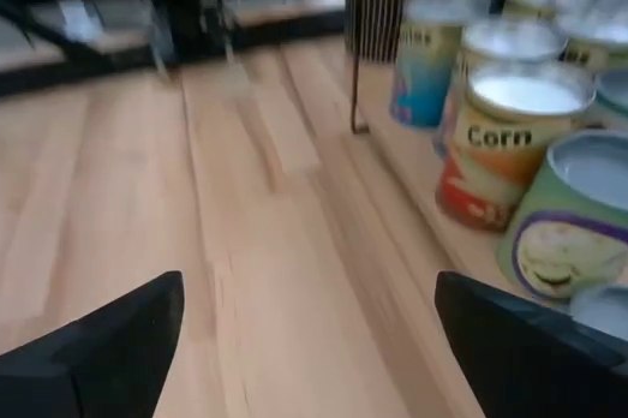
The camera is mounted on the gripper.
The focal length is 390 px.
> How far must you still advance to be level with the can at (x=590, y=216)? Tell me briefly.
Around 84 mm to go.
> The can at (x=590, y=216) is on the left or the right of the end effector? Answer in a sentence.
It's right for the can at (x=590, y=216).
